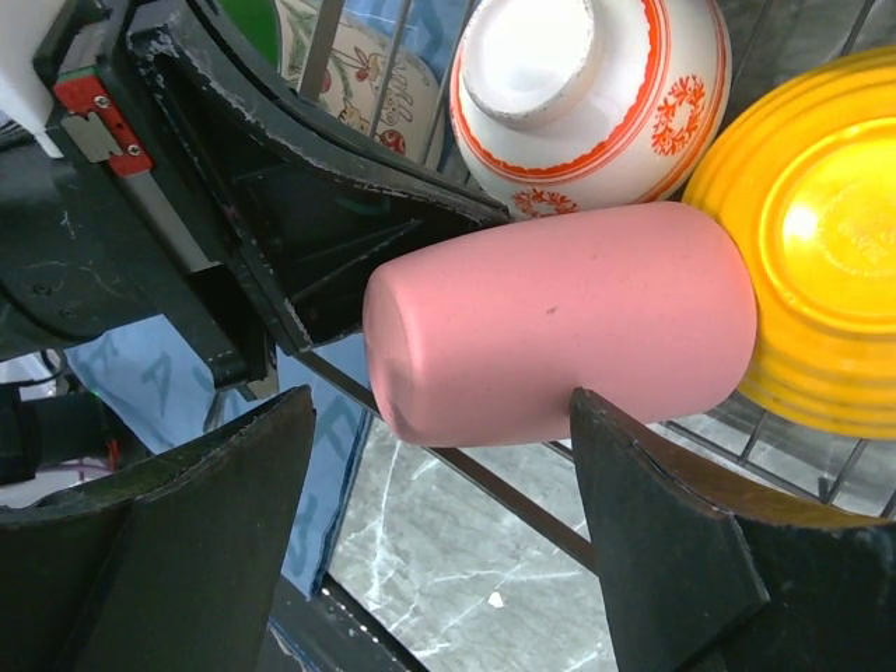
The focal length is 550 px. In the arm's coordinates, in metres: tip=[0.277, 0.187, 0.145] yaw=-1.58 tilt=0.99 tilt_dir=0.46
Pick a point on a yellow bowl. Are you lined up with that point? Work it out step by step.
Yellow bowl: at (798, 178)
Spot straight below the gripper: (439, 401)
Offset right in the picture ≈ 0.078 m
Offset up in the picture ≈ 0.062 m
Picture right, in the arm's axes = (cos(yaw), sin(yaw)) = (cos(-1.58), sin(-1.58)) = (-0.009, -1.000)
Picture up, in the arm's axes = (-sin(yaw), cos(yaw)) = (1.000, -0.009)
Move = offset right * picture right + offset up * picture up = 0.078 * (-0.009, -1.000) + 0.062 * (1.000, -0.009) = (0.061, -0.079) m
Goal = tip + move = (0.277, 0.187) + (0.061, -0.079) = (0.338, 0.108) m
Distance to move = sqrt(0.061^2 + (-0.079)^2) = 0.100 m
Lined up (within 0.02 m)? 0.100 >= 0.02, so no
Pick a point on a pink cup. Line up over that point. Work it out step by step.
Pink cup: at (626, 304)
Spot straight below the gripper: (439, 401)
Offset right in the picture ≈ 0.041 m
Offset up in the picture ≈ 0.026 m
Picture right, in the arm's axes = (cos(yaw), sin(yaw)) = (cos(-1.58), sin(-1.58)) = (-0.009, -1.000)
Picture up, in the arm's axes = (-sin(yaw), cos(yaw)) = (1.000, -0.009)
Move = offset right * picture right + offset up * picture up = 0.041 * (-0.009, -1.000) + 0.026 * (1.000, -0.009) = (0.026, -0.041) m
Goal = tip + move = (0.277, 0.187) + (0.026, -0.041) = (0.303, 0.146) m
Distance to move = sqrt(0.026^2 + (-0.041)^2) = 0.049 m
Lined up before the move (within 0.02 m)? 0.049 >= 0.02, so no
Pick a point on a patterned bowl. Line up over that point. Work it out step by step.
Patterned bowl: at (590, 104)
Spot straight below the gripper: (439, 401)
Offset right in the picture ≈ 0.018 m
Offset up in the picture ≈ 0.094 m
Picture right, in the arm's axes = (cos(yaw), sin(yaw)) = (cos(-1.58), sin(-1.58)) = (-0.009, -1.000)
Picture up, in the arm's axes = (-sin(yaw), cos(yaw)) = (1.000, -0.009)
Move = offset right * picture right + offset up * picture up = 0.018 * (-0.009, -1.000) + 0.094 * (1.000, -0.009) = (0.094, -0.019) m
Goal = tip + move = (0.277, 0.187) + (0.094, -0.019) = (0.371, 0.168) m
Distance to move = sqrt(0.094^2 + (-0.019)^2) = 0.096 m
Lined up before the move (within 0.02 m)? 0.096 >= 0.02, so no
